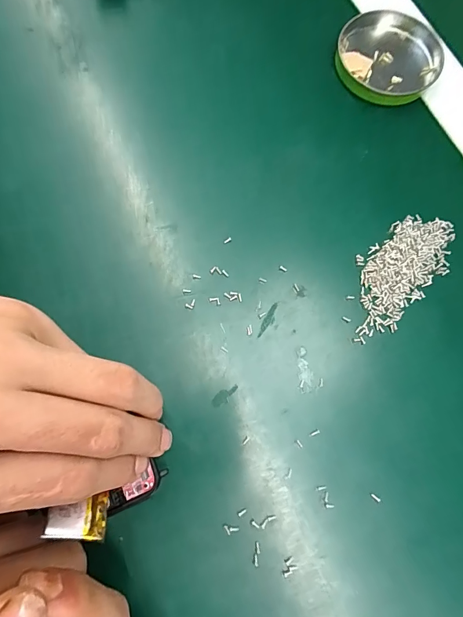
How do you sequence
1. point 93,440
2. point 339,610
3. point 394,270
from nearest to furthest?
point 93,440, point 339,610, point 394,270

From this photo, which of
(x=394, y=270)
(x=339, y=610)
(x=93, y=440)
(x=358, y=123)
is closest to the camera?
(x=93, y=440)

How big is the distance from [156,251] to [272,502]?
5.60 inches

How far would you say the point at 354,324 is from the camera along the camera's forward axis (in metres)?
0.20

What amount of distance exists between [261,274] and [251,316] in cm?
2.4

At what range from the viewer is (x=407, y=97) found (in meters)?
0.24

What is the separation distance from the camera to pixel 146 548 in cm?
16.8

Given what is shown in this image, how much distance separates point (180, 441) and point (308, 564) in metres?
0.08

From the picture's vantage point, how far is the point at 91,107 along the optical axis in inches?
8.90

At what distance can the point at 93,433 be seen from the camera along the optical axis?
12.3cm

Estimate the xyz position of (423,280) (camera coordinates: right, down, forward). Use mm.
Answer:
(107, -15, 207)

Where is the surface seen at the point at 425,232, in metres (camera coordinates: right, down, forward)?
(0.112, -0.044, 0.215)

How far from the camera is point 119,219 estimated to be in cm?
20.7

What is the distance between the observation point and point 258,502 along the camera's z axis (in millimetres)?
174

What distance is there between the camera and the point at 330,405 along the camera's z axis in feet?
0.62

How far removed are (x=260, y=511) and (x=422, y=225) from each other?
17.9cm

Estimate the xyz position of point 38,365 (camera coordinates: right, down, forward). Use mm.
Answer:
(-62, 18, 116)

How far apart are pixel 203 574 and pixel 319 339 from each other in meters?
0.12

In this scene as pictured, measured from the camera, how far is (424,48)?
24.9 cm

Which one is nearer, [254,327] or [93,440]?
[93,440]

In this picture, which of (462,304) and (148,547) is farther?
(462,304)

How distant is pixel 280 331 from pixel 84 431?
110mm

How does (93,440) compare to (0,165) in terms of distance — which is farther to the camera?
(0,165)
